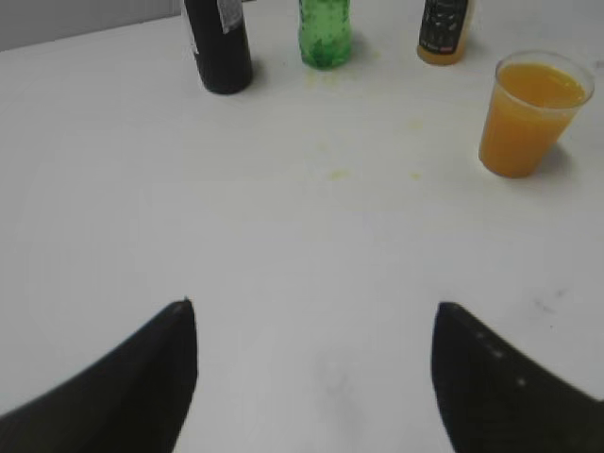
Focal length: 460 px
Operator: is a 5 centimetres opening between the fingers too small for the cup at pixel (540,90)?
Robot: Yes
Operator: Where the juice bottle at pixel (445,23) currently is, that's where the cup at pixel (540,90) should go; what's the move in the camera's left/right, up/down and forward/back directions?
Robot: Left by 3.7 centimetres, up by 10.6 centimetres, forward by 12.7 centimetres
